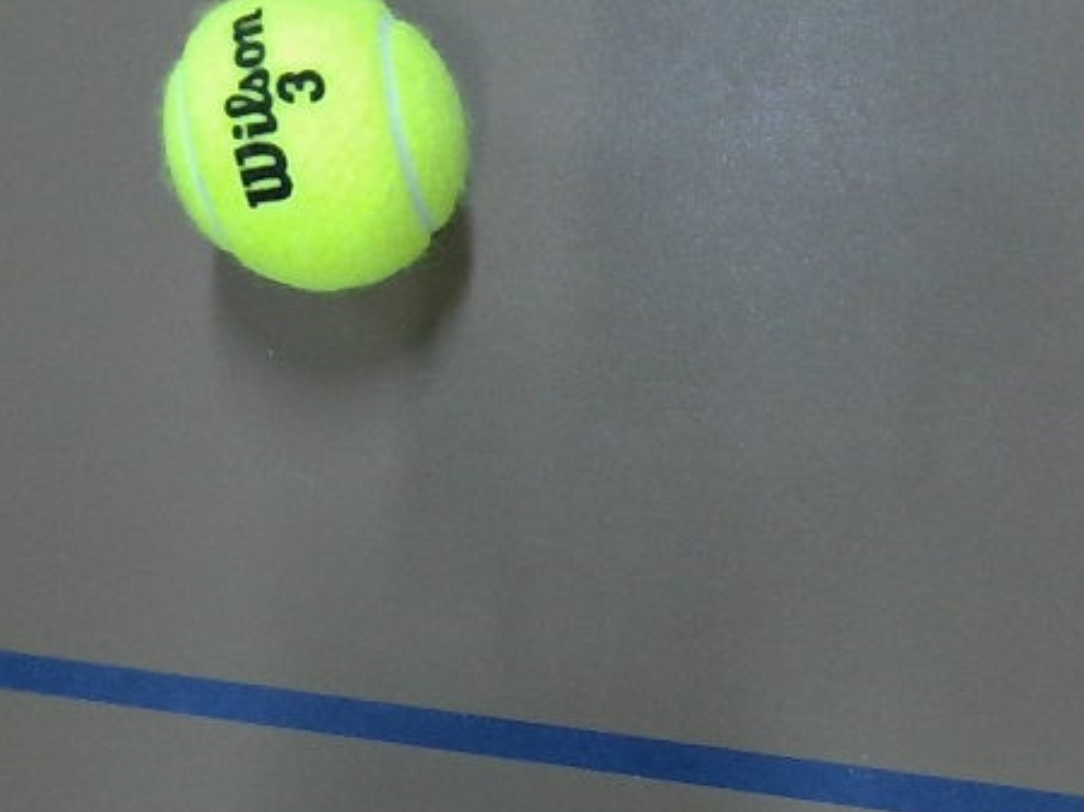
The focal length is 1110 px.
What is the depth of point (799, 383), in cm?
28.4
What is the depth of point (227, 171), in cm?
23.8
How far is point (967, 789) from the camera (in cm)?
27.5
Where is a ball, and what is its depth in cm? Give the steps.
Location: (316, 128)
Edge pixels: (225, 252), (399, 19)
Size in pixels = √((399 − 225)² + (252 − 19)²) = 291 px
Real size ≈ 6.5 cm
Distance = focal length × real size ÷ size in pixels = 1110 × 6.5 ÷ 291 = 24.8 cm
